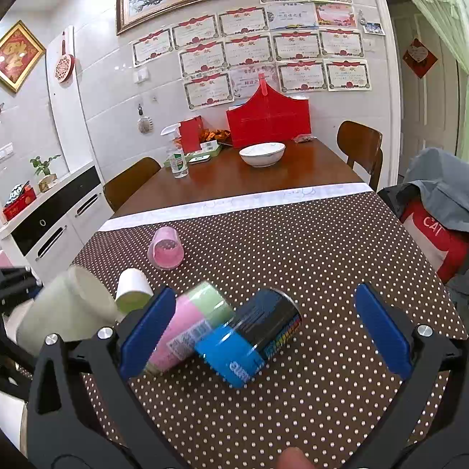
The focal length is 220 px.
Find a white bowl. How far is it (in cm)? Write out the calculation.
Pixel: (261, 155)
Edge pixels: (242, 159), (284, 151)
Span in the image = √((284 − 242)² + (159 − 151)²) = 43 px
Real span ≈ 14.9 cm
Depth = focal length × real span ÷ span in the image = 220 × 14.9 ÷ 43 = 76.2 cm
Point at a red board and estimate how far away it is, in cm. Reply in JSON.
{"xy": [271, 116], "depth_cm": 100.9}
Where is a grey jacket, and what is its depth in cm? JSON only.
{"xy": [455, 192], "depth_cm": 43.9}
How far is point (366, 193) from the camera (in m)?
0.506
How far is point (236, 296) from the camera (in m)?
0.318
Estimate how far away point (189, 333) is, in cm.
21.4
